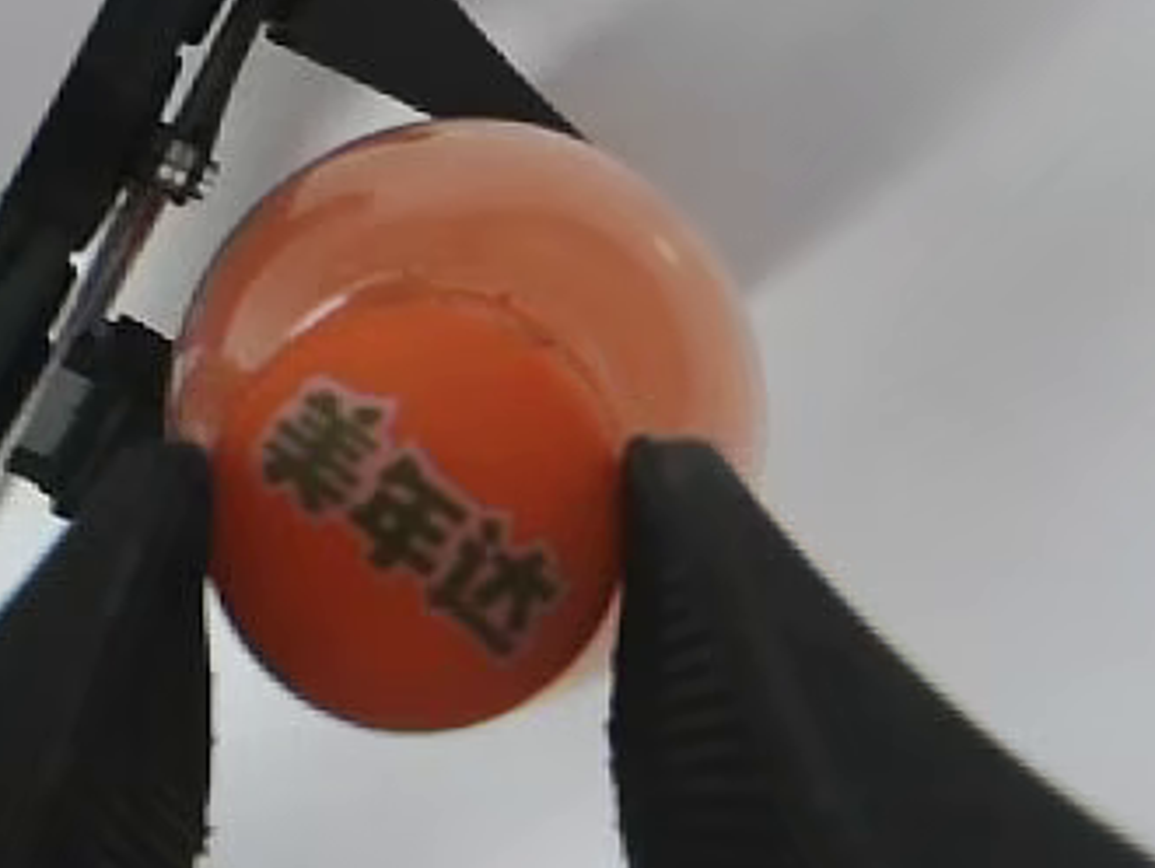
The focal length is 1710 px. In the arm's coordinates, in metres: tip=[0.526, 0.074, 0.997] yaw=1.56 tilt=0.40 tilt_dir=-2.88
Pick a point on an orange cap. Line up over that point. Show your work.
Orange cap: at (414, 530)
Spot straight below the gripper: (422, 575)
Gap right in the picture: about 0.000 m
Gap up in the picture: about 0.006 m
Picture right, in the arm's axes = (cos(yaw), sin(yaw)) = (cos(1.56), sin(1.56)) = (0.011, 1.000)
Picture up, in the arm's axes = (-sin(yaw), cos(yaw)) = (-1.000, 0.011)
Move = gap right * picture right + gap up * picture up = 0.000 * (0.011, 1.000) + 0.006 * (-1.000, 0.011) = (-0.006, 0.000) m
New position = tip + move = (0.526, 0.074) + (-0.006, 0.000) = (0.520, 0.074) m
Distance to move = sqrt((-0.006)^2 + 0.000^2) = 0.006 m
Lined up already (within 0.02 m)? 0.006 < 0.02, so yes
